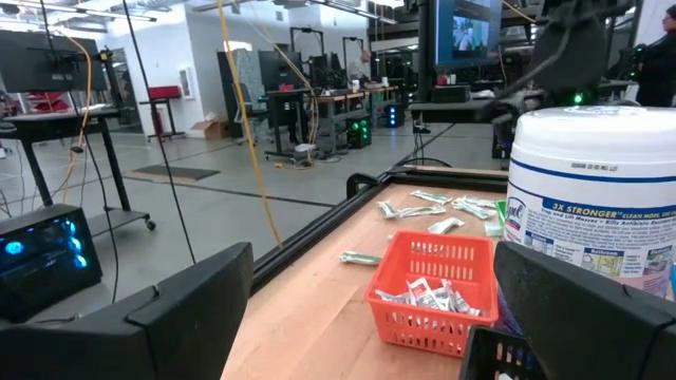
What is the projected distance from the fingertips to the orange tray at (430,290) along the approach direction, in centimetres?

approx. 21.1 centimetres

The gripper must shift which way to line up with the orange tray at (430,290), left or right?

right

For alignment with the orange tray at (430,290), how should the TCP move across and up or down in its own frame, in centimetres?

8.4 centimetres right; 16.5 centimetres down

